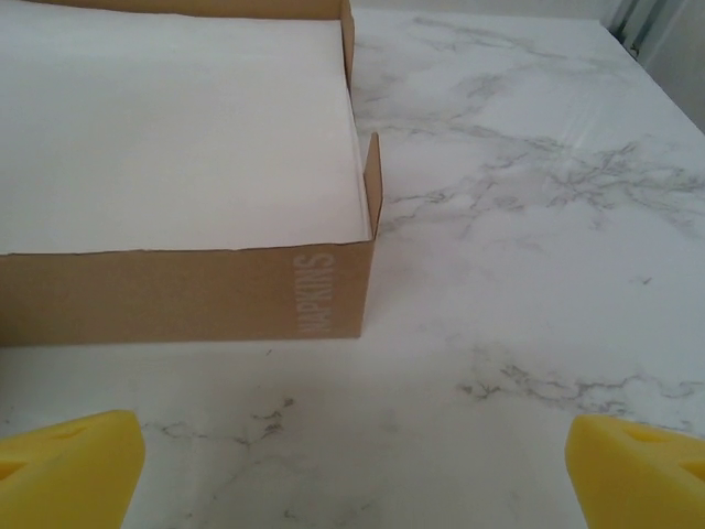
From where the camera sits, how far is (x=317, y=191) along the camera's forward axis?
0.160 meters

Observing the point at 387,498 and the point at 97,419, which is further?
the point at 387,498

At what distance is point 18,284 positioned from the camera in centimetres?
12.8

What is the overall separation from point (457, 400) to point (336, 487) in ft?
0.175

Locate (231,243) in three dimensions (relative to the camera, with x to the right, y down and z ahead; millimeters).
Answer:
(-39, -8, 139)

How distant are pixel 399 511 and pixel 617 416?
0.296ft

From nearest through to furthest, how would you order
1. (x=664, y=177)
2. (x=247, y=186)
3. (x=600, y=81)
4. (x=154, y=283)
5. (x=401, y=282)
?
(x=154, y=283) → (x=247, y=186) → (x=401, y=282) → (x=664, y=177) → (x=600, y=81)

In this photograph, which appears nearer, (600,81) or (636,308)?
(636,308)

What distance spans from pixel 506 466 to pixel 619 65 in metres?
0.334

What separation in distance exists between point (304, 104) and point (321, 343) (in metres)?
0.112

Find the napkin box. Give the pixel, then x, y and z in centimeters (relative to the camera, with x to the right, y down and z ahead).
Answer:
[221, 291], at (-4.2, 0.8, 13.8)

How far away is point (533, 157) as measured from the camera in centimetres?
25.6

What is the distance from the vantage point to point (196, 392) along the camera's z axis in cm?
15.6

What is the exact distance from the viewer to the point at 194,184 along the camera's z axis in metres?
0.155

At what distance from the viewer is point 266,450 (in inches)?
5.71

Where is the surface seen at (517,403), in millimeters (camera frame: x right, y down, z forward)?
(61, 51, 161)

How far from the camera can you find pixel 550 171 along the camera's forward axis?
0.249 m

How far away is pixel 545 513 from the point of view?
0.139m
